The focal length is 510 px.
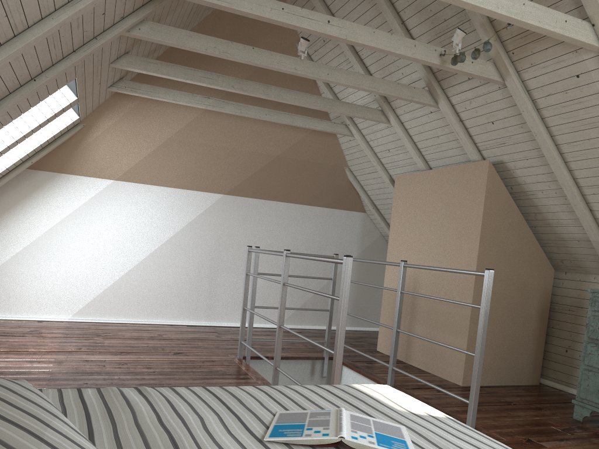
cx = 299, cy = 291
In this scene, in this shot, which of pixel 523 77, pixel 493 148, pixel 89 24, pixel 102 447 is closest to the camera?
pixel 102 447

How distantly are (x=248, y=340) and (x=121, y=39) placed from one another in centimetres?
211

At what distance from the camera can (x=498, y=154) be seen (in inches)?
134

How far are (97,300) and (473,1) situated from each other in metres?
3.86

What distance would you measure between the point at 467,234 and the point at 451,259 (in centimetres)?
23

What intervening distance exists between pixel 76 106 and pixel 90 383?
2127mm

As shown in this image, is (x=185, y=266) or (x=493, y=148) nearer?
(x=493, y=148)

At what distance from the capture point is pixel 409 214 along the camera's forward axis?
4245mm

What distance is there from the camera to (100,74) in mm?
3299

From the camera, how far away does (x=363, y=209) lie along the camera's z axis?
18.3ft

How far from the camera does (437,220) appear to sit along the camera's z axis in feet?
12.8

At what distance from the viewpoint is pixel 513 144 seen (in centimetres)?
325

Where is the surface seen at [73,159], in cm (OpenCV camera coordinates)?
(-194, -113, 441)

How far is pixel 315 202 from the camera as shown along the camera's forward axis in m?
5.35

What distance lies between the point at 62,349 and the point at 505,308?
3.08 meters

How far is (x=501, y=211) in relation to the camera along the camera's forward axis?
350 cm

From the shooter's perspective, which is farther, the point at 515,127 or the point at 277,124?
the point at 277,124

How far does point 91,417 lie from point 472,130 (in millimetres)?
3163

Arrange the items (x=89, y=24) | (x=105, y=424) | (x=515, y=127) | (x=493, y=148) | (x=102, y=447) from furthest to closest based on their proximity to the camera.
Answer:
(x=493, y=148) → (x=515, y=127) → (x=89, y=24) → (x=105, y=424) → (x=102, y=447)

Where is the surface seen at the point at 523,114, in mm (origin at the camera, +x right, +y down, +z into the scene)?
(1292, -1017, 2963)

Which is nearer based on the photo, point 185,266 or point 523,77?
point 523,77

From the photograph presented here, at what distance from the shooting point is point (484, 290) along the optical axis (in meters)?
2.59

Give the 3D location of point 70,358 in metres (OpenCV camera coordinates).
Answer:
(-1.46, 0.43, 3.29)
